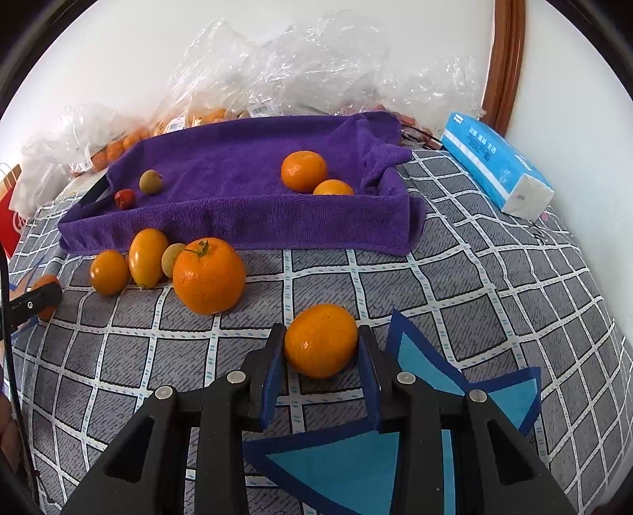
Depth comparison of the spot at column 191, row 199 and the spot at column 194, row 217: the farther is the spot at column 191, row 199.
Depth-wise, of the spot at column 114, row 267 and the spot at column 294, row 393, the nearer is the spot at column 294, row 393.
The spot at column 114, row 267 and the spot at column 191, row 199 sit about 10.0 cm from each other.
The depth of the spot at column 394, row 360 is 8.9 cm.
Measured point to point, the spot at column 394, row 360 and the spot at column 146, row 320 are 14.2 cm apart.
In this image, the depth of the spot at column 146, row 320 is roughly 12.2 cm.
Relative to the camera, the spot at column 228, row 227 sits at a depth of 15.0 cm.
